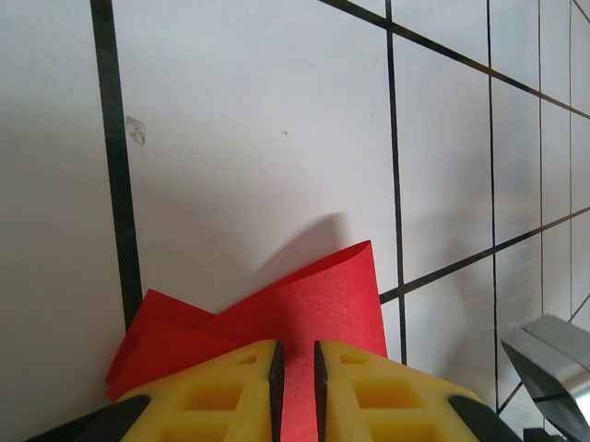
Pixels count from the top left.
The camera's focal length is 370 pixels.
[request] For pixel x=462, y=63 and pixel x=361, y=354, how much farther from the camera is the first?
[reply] 96 millimetres
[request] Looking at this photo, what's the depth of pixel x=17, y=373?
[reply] 61 millimetres
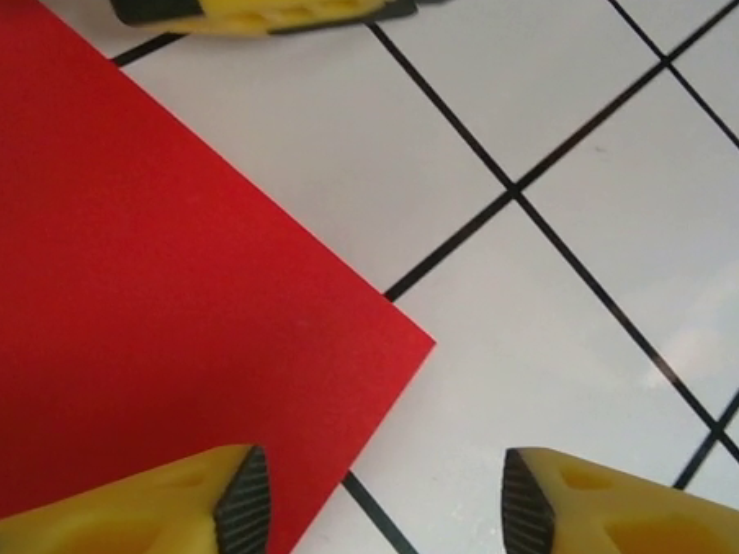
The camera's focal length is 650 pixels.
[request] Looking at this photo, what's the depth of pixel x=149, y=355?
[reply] 149 millimetres
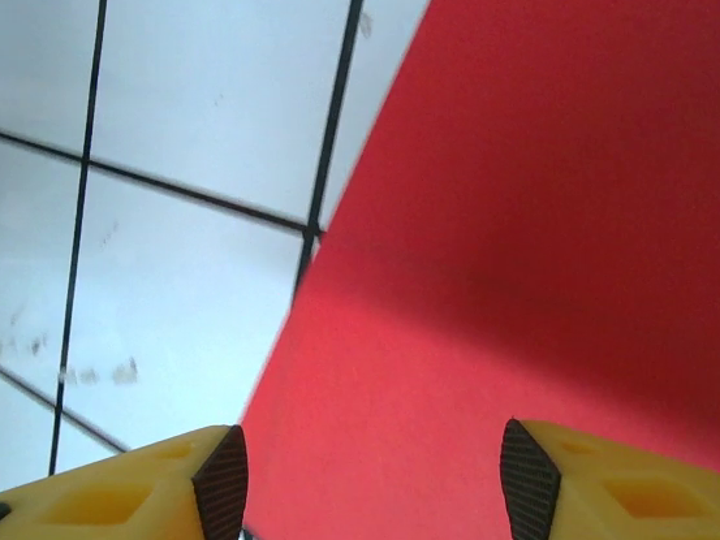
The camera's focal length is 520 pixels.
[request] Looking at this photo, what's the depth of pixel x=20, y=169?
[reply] 204 millimetres
